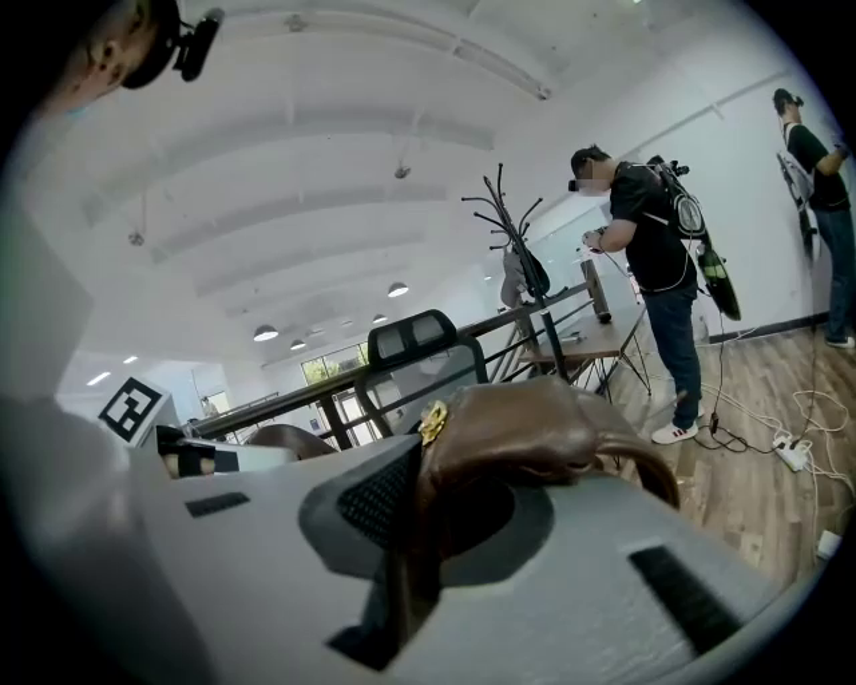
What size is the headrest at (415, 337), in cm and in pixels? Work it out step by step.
True size ≈ 34.6 cm
Endpoints: (368, 354), (452, 325)
Apparent size = √((452 − 368)² + (354 − 325)²) = 89 px
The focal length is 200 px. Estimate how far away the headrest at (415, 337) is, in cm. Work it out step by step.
Depth = focal length × true size / apparent size = 200 × 34.6 / 89 = 77.8 cm
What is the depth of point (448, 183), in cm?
316.8
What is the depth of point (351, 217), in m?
3.248
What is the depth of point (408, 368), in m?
0.768
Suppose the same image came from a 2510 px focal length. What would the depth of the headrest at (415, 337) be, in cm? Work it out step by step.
Depth = focal length × true size / apparent size = 2510 × 34.6 / 89 = 975.8 cm
